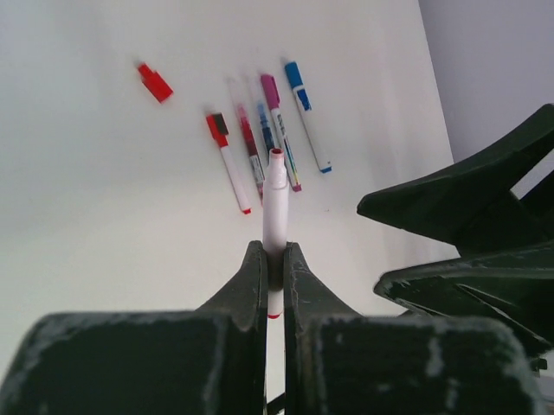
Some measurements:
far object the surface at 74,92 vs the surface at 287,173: surface at 287,173
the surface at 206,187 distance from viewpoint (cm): 32.2
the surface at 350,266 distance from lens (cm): 44.4
